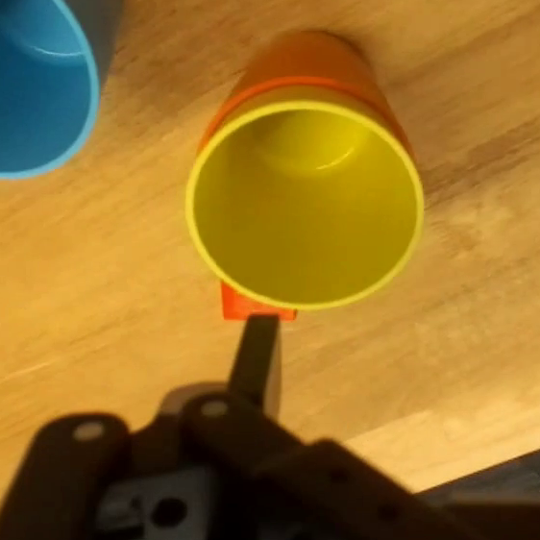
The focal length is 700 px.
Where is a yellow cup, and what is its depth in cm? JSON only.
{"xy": [304, 187], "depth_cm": 30.5}
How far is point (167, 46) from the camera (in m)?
0.30
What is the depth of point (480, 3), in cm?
29.3
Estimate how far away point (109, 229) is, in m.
0.36
